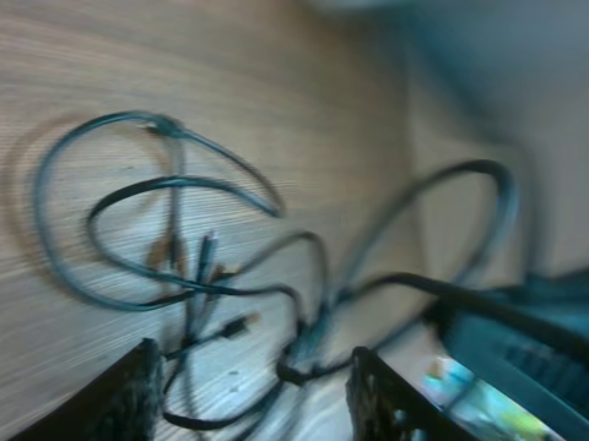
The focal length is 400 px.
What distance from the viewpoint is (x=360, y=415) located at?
0.09 meters

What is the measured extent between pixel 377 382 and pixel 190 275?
269 millimetres

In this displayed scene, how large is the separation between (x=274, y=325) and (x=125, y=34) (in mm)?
301

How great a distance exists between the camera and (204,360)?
0.33 m

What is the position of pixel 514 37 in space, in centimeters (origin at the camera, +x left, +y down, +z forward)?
(-42.2, -35.4, 79.9)

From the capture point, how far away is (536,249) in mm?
826

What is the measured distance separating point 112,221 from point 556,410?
10.08 inches

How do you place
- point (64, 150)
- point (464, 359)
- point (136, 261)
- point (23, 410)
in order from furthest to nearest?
point (136, 261) → point (64, 150) → point (23, 410) → point (464, 359)

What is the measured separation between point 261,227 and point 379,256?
328 millimetres

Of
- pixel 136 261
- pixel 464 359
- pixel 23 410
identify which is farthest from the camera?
pixel 136 261

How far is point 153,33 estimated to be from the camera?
31.1 centimetres

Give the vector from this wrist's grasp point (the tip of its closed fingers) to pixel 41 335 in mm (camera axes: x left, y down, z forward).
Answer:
(140, 34, 126)

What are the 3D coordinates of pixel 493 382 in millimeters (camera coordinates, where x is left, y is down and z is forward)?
(-61, 50, 127)

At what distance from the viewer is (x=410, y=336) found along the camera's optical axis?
79.2 cm

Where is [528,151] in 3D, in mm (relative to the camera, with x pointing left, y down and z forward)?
(-454, -135, 813)

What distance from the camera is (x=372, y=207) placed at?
67.4 centimetres

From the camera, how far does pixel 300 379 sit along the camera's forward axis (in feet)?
1.48

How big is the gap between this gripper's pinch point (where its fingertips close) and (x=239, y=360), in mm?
294

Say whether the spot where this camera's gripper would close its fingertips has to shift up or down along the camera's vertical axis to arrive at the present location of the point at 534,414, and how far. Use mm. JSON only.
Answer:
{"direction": "down", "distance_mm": 26}

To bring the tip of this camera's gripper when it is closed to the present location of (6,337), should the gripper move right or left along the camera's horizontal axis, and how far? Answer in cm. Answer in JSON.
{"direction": "left", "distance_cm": 15.0}

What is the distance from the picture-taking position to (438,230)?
91.9cm

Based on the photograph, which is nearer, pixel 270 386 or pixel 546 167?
pixel 270 386

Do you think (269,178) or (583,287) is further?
(269,178)

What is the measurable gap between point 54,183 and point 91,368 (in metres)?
0.12

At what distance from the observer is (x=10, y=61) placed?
0.22 metres

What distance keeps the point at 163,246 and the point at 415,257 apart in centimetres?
65.3
